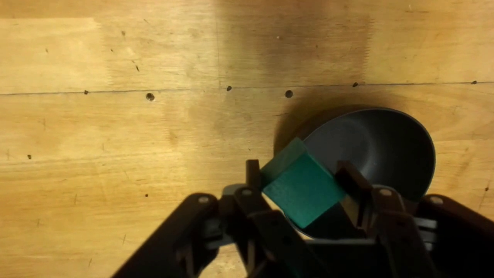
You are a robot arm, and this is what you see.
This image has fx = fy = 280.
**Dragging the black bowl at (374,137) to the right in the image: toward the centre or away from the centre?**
away from the centre

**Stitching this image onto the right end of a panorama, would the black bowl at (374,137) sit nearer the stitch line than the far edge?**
no

